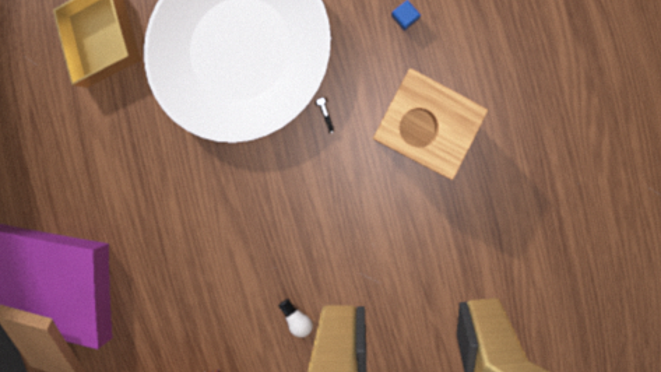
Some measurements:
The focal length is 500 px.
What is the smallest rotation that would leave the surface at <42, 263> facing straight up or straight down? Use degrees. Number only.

0

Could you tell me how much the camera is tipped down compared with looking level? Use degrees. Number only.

83

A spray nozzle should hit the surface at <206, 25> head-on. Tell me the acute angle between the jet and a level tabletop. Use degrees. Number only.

89

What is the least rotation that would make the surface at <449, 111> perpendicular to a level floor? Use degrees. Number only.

90

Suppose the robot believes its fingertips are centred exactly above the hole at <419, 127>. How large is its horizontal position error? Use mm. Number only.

63

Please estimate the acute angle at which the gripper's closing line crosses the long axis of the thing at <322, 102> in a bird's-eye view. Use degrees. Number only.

72

